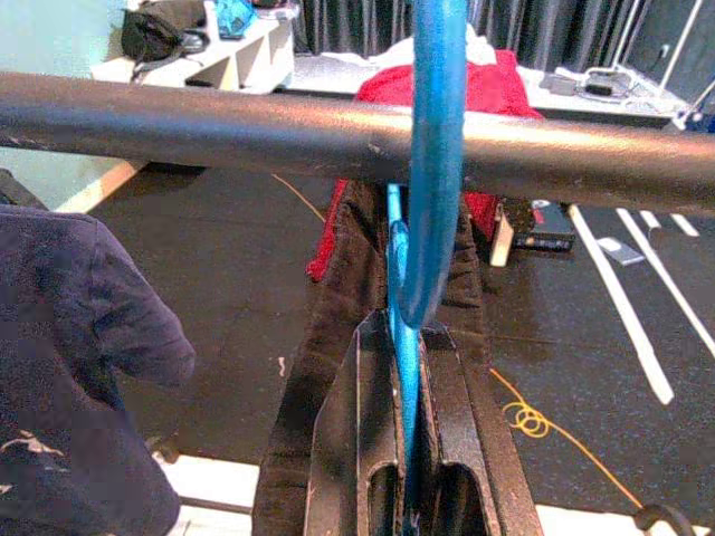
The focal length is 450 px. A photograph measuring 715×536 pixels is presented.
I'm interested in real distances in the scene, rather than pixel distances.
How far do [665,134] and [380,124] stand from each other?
73 millimetres

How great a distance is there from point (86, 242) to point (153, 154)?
31.8 cm

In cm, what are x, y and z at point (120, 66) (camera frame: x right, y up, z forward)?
(-90.0, 74.5, 168.5)

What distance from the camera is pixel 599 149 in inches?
4.41

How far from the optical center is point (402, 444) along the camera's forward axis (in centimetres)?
6.8

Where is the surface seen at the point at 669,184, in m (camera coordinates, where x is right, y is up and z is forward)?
(0.078, 0.020, 0.112)

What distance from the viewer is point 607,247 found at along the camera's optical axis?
5.122ft

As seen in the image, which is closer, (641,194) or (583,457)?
(641,194)

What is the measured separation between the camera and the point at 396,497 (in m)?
0.065

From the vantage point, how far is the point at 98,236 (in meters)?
0.391

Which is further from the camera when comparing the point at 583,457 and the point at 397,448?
the point at 583,457

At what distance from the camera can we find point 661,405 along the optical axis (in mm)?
1100

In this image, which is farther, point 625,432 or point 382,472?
point 625,432

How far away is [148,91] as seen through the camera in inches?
4.57

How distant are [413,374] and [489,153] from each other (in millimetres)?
62

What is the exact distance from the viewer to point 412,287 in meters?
0.063
